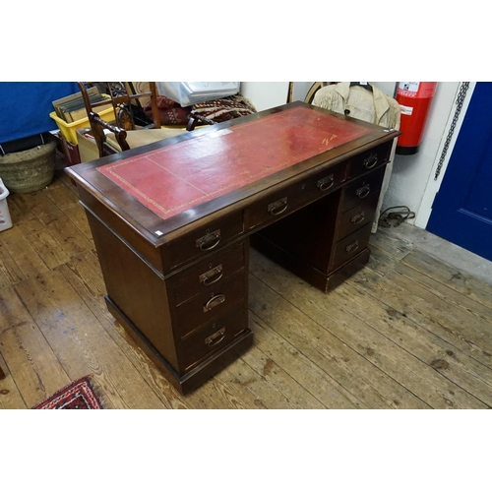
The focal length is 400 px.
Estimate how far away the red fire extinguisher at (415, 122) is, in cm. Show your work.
Endpoints: (418, 81), (399, 154)
Real size: about 40.7 cm
Size in pixels = sqrt((418 - 399)^2 + (154 - 81)^2) = 75 px
Distance = focal length * real size / size in pixels = 400 * 40.7 / 75 = 217.1 cm
